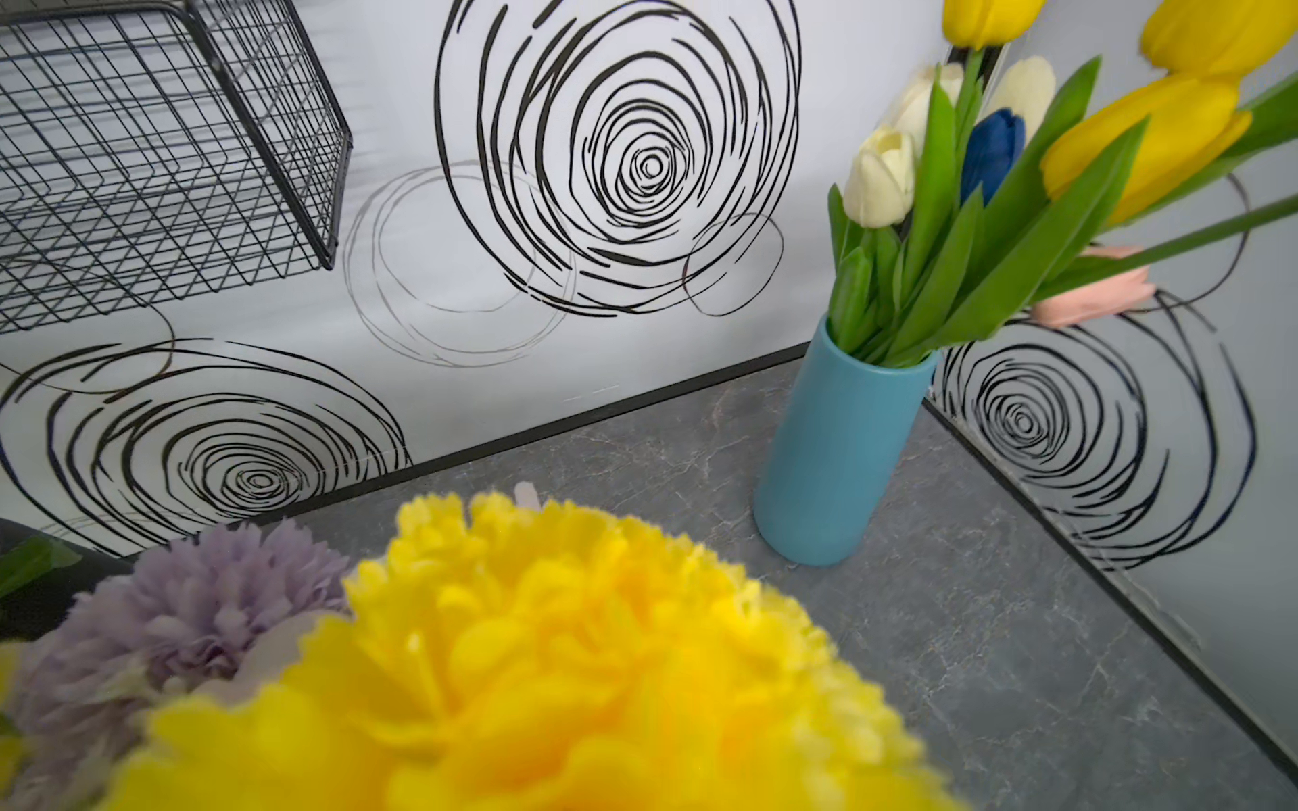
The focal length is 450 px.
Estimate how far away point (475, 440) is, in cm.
54.7
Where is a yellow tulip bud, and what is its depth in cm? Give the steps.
Pixel: (1173, 147)
Opposite edges: (1119, 100), (1173, 189)
Span in pixels = √((1173 - 1119)² + (189 - 100)²) = 104 px
True span ≈ 3.2 cm
Distance = focal length × true span / span in pixels = 450 × 3.2 / 104 = 13.8 cm
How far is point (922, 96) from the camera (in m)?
0.202
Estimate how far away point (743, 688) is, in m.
0.067
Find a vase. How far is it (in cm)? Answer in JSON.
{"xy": [854, 403], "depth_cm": 27.9}
